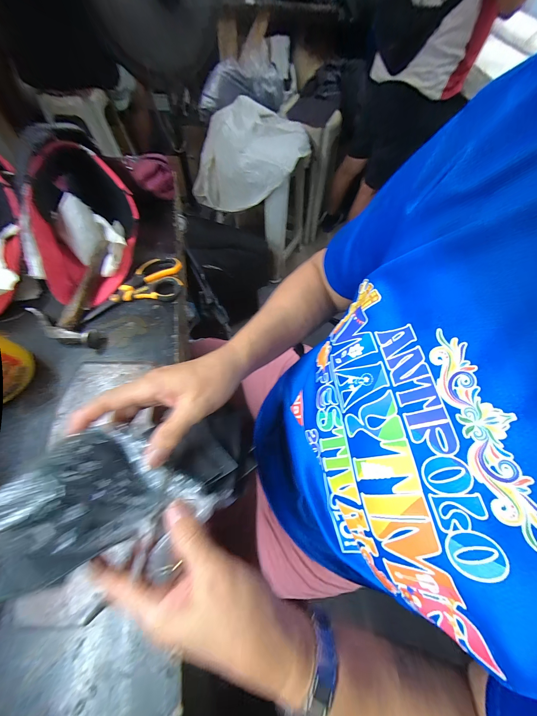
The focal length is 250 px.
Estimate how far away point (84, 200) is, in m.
0.338
